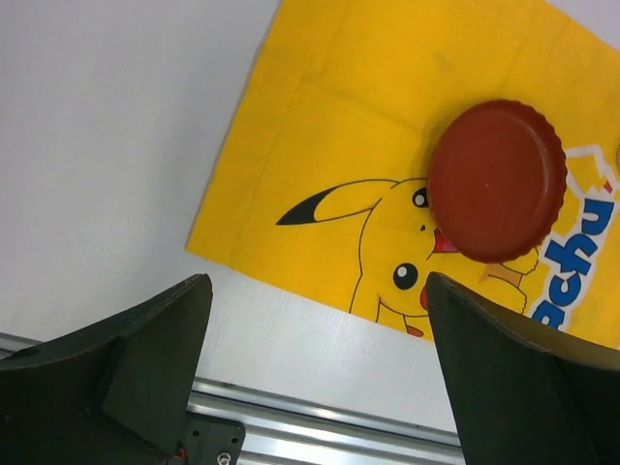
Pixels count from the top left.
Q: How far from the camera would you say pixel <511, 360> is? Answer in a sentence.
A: Pixel <511, 360> has a depth from the camera of 8.2 cm.
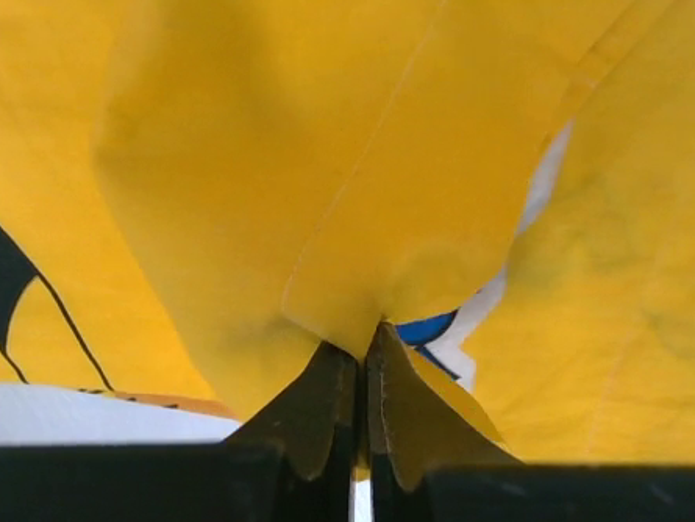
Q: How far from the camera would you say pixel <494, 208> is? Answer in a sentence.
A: Pixel <494, 208> has a depth from the camera of 18.2 cm.
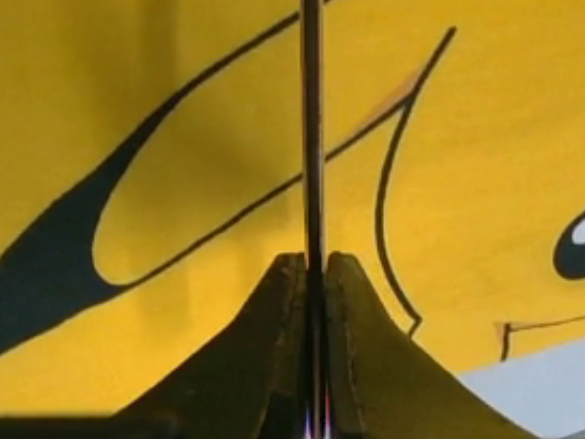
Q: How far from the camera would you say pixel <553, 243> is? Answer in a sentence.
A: Pixel <553, 243> has a depth from the camera of 19.7 cm.
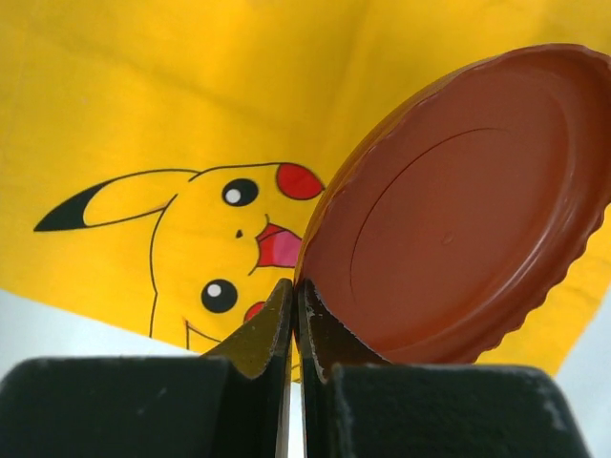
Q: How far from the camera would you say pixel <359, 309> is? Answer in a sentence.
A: Pixel <359, 309> has a depth from the camera of 16.7 cm.
